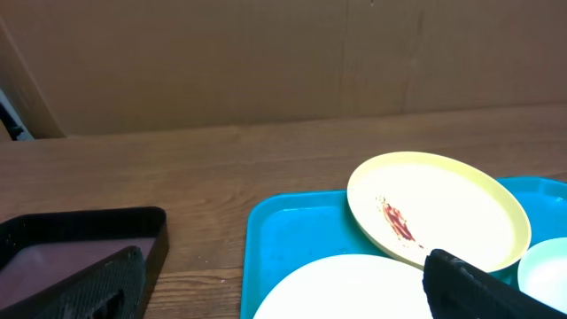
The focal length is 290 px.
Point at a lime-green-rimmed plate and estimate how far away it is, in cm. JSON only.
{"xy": [428, 204], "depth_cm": 34.9}
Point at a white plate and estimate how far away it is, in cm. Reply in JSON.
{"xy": [347, 286], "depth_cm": 26.3}
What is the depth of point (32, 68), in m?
0.55
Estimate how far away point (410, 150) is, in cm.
49.1
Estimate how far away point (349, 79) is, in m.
0.58
